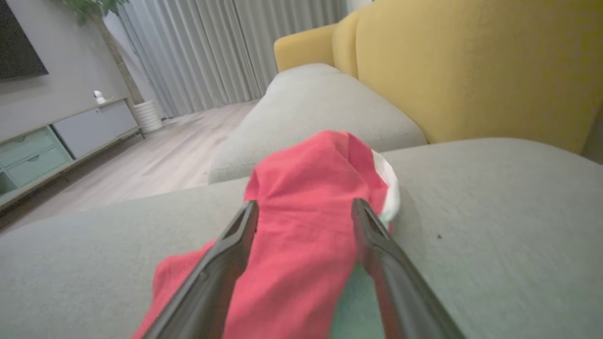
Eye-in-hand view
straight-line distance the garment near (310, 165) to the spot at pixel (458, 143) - 32.1 cm
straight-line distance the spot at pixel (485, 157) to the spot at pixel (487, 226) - 15.5 cm
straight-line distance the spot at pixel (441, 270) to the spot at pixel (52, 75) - 324.2 cm
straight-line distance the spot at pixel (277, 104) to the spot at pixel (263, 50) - 287.5 cm
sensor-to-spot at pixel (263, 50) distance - 322.0 cm
